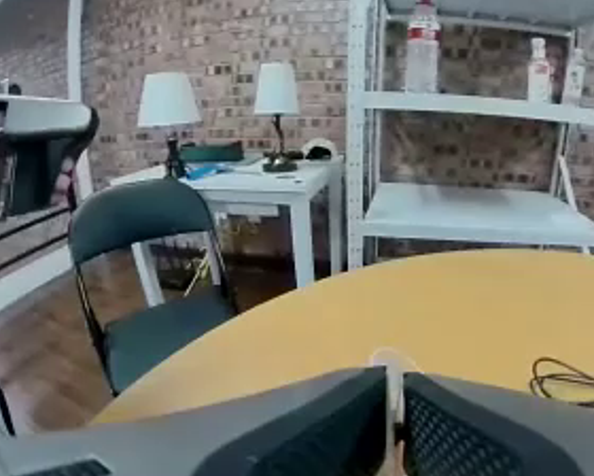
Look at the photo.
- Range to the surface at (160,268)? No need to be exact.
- That's 231cm.
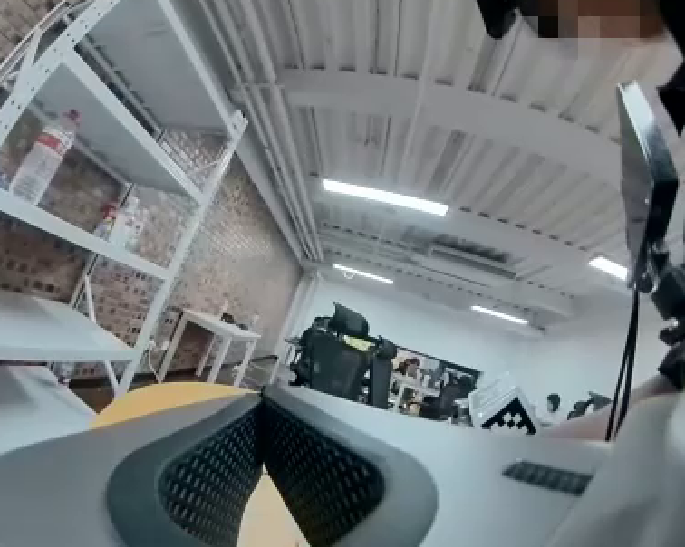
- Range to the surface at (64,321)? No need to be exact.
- That's 76cm.
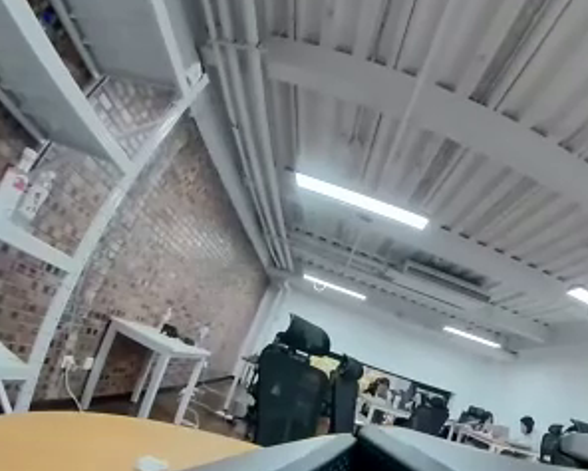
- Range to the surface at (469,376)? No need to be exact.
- That's 395cm.
